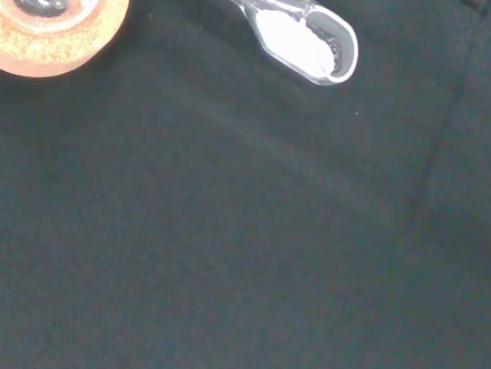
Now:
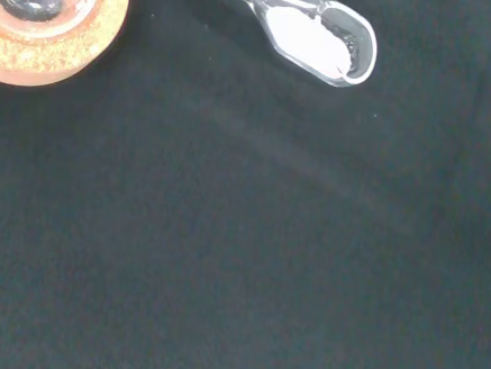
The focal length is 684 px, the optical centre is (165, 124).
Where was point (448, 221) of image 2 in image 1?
[425, 214]
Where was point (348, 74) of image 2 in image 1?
[332, 74]
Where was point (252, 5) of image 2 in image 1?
[242, 7]
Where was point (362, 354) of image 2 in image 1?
[342, 336]
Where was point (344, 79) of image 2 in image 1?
[327, 78]
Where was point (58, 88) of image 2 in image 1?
[63, 79]
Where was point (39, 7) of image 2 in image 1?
[48, 3]
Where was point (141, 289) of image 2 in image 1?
[136, 269]
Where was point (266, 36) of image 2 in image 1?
[256, 37]
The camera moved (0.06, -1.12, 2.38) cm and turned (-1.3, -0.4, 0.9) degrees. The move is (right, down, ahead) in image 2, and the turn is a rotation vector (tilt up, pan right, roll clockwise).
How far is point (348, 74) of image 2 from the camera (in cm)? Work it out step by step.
In image 1: (332, 74)
Lens distortion: small
Corrected for the turn = (332, 74) rotated by (1.3, 0.4, -0.9) degrees = (336, 56)
Shift in y = 56 - 74 = -18 px
Pixels from centre = 56 - 124 = -68 px
Depth = (focal length × move down - pixels from centre × move ahead) / shift = (684 × (-1.12) - (-68) × 2.38) / (-18) = (-766.08 - (-161.84)) / (-18) = -604.24 / (-18) = 33.6 cm
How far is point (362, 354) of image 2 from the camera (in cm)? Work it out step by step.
In image 1: (342, 336)
Lens distortion: small
Corrected for the turn = (342, 336) rotated by (1.3, 0.4, -0.9) degrees = (349, 317)
Shift in y = 317 - 354 = -37 px
Pixels from centre = 317 - 124 = 193 px
Depth = (focal length × move down - pixels from centre × move ahead) / shift = (684 × (-1.12) - 193 × 2.38) / (-37) = (-766.08 - 459.34) / (-37) = -1225.42 / (-37) = 33.1 cm
